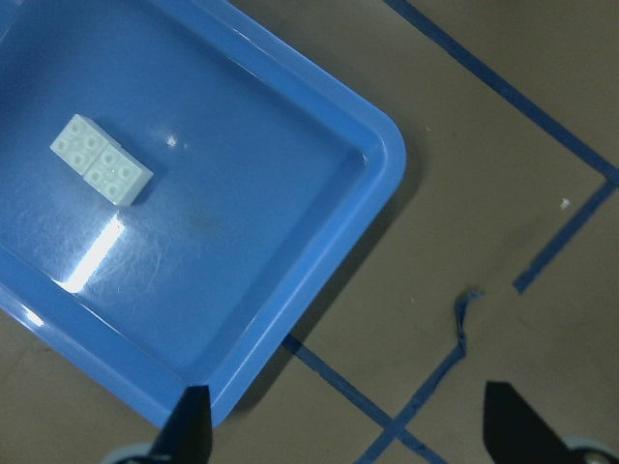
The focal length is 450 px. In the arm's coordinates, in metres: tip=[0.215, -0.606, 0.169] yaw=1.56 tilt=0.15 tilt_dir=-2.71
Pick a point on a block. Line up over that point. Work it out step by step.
Block: at (117, 174)
Where the gripper would land: (344, 317)
Offset right in the image ≈ -0.158 m
Offset up in the image ≈ 0.105 m
Image right, in the arm's axes = (cos(yaw), sin(yaw)) = (cos(1.56), sin(1.56)) = (0.011, 1.000)
Image up, in the arm's axes = (-sin(yaw), cos(yaw)) = (-1.000, 0.011)
Move = offset right × image right + offset up × image up = -0.158 × (0.011, 1.000) + 0.105 × (-1.000, 0.011) = (-0.107, -0.157) m
Target = tip + move = (0.215, -0.606) + (-0.107, -0.157) = (0.108, -0.763) m
Length of the move = √((-0.107)² + (-0.157)²) = 0.190 m
Lined up already (within 0.02 m)? 0.190 ≥ 0.02, so no
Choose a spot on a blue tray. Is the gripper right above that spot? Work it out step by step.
Blue tray: at (175, 290)
Where the gripper would land: (344, 317)
Offset right in the image ≈ -0.126 m
Offset up in the image ≈ 0.021 m
Image right, in the arm's axes = (cos(yaw), sin(yaw)) = (cos(1.56), sin(1.56)) = (0.011, 1.000)
Image up, in the arm's axes = (-sin(yaw), cos(yaw)) = (-1.000, 0.011)
Move = offset right × image right + offset up × image up = -0.126 × (0.011, 1.000) + 0.021 × (-1.000, 0.011) = (-0.022, -0.126) m
Target = tip + move = (0.215, -0.606) + (-0.022, -0.126) = (0.193, -0.732) m
Length of the move = √((-0.022)² + (-0.126)²) = 0.128 m
Lined up (within 0.02 m)? 0.128 ≥ 0.02, so no
